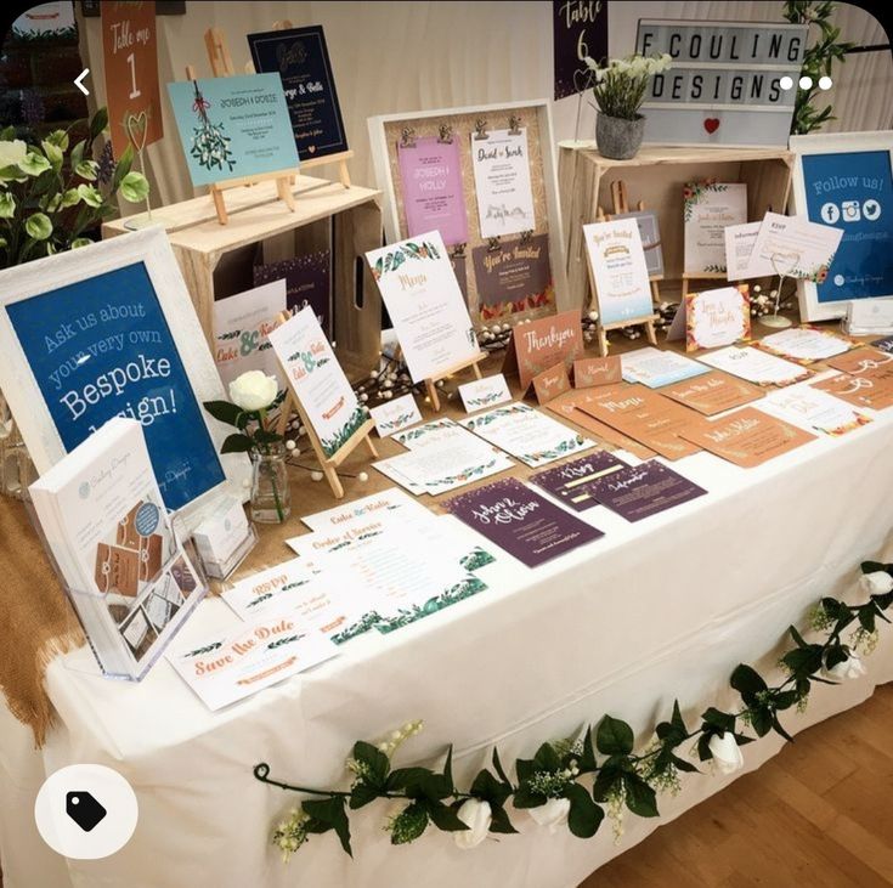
the wooden easel @ (315,437) to the wedding invitation card @ (521,521) dist - 1 ft.
distance camera to the white card with greenery @ (424,305) - 6 ft.
larger camera distance the spot at pixel (114,448) or the teal card with mistletoe @ (233,126) - The teal card with mistletoe @ (233,126).
lens-to-wooden easel @ (315,437) distance - 6 ft.
the wooden crate @ (282,239) to the spot at pixel (114,448) dist - 2 ft.
far object the wooden crate @ (282,239) vs the wedding invitation card @ (521,521) - The wooden crate.
